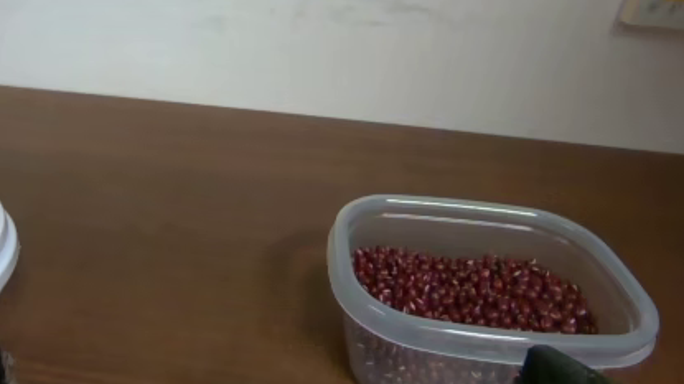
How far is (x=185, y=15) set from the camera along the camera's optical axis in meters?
0.556

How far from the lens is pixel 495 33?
591mm

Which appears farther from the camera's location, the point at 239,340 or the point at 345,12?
the point at 345,12

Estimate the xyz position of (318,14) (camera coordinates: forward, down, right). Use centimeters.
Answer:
(56.7, -19.0, -2.6)

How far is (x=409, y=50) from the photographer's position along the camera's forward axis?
1.952 ft

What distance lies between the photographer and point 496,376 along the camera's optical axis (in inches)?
10.94

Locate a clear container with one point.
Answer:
(485, 361)

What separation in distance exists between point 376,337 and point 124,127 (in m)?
0.387

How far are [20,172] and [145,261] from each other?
6.69 inches

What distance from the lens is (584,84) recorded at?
629 millimetres

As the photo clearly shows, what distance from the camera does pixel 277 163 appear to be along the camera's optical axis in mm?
516

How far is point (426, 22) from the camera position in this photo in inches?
22.82

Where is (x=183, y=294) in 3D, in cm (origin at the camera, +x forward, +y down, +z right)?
(34.4, 6.7, -10.4)

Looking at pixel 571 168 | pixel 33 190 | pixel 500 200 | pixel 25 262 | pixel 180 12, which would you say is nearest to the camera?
pixel 25 262

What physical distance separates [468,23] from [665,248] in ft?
0.914

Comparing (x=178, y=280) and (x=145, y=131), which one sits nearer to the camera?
(x=178, y=280)

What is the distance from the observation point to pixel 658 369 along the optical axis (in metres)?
0.362

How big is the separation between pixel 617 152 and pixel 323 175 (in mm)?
364
